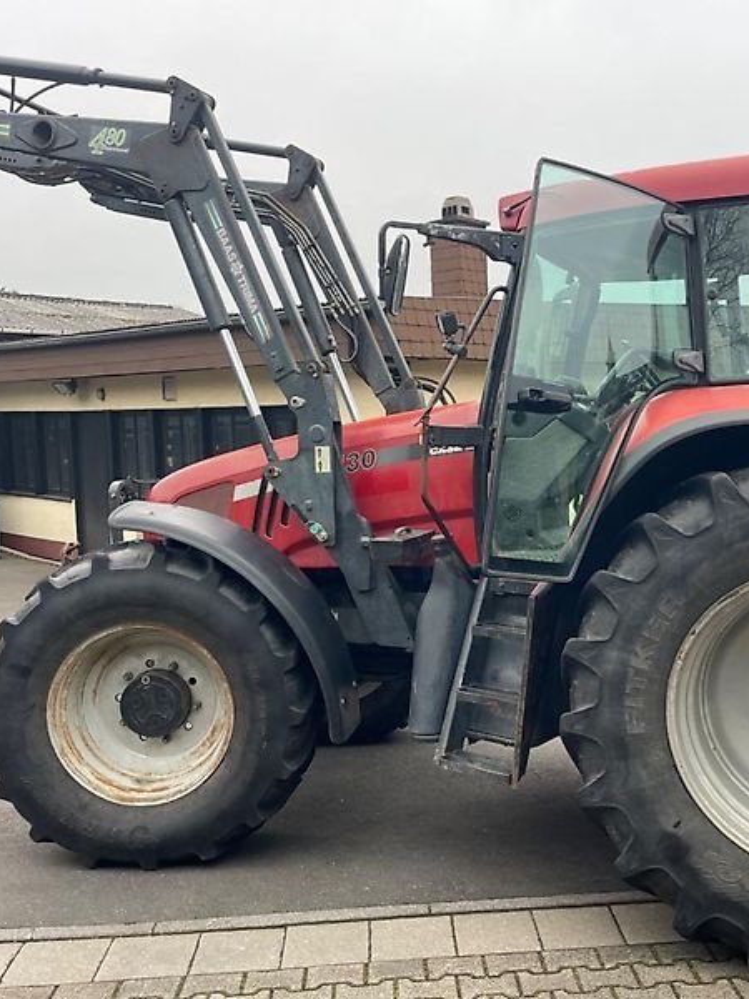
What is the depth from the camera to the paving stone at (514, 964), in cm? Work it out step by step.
Edges: (486, 965), (544, 958)
True size across the line of sight ≈ 18.5 cm
Apparent size = sqrt((544 - 486)^2 + (965 - 958)^2) = 58 px
Focal length ≈ 1000 px
Distance from the camera = focal length * true size / apparent size = 1000 * 18.5 / 58 = 319.0 cm
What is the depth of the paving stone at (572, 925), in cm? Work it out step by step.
Edges: (537, 931), (617, 925)
True size across the line of sight ≈ 26.6 cm
Apparent size = sqrt((617 - 537)^2 + (931 - 925)^2) = 80 px
Distance from the camera = focal length * true size / apparent size = 1000 * 26.6 / 80 = 332.5 cm
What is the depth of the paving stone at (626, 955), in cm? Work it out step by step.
Edges: (597, 955), (664, 946)
True size across the line of sight ≈ 21.3 cm
Apparent size = sqrt((664 - 597)^2 + (955 - 946)^2) = 68 px
Distance from the camera = focal length * true size / apparent size = 1000 * 21.3 / 68 = 313.2 cm
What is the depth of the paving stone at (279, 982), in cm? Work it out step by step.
Edges: (241, 989), (314, 981)
True size across the line of sight ≈ 22.3 cm
Apparent size = sqrt((314 - 241)^2 + (989 - 981)^2) = 73 px
Distance from the camera = focal length * true size / apparent size = 1000 * 22.3 / 73 = 305.5 cm
